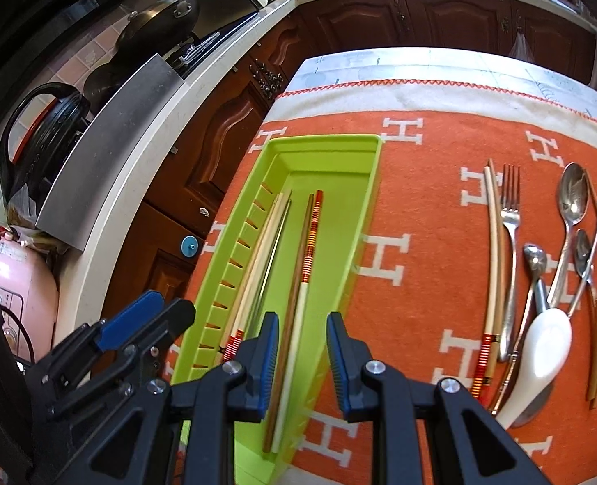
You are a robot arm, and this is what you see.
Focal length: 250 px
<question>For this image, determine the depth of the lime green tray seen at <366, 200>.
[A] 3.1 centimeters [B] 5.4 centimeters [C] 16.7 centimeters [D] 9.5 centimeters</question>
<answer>[C]</answer>
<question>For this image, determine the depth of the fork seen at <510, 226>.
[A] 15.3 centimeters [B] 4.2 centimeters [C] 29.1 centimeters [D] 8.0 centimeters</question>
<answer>[A]</answer>
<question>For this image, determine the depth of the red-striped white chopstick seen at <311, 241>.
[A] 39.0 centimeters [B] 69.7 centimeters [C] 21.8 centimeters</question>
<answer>[C]</answer>
